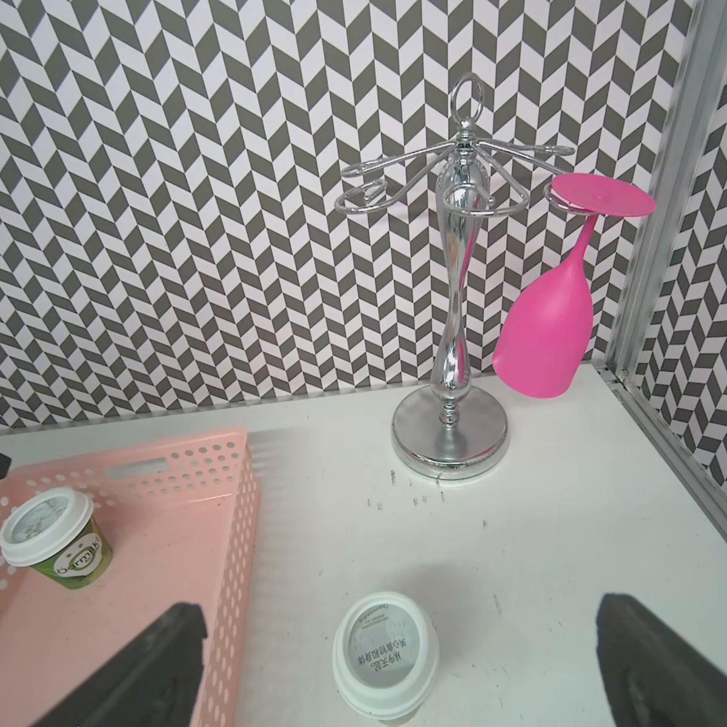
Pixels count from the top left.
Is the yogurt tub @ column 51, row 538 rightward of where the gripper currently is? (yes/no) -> No
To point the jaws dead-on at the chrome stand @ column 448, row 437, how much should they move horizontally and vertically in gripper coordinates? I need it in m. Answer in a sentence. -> It's 0.084 m right and 0.187 m down.
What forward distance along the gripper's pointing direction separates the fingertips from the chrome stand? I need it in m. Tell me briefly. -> Approximately 0.346 m.
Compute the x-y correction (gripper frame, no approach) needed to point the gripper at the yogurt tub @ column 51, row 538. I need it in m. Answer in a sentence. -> It's 0.289 m left and 0.189 m down.
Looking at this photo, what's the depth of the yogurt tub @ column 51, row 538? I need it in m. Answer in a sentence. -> I'd estimate 0.358 m.
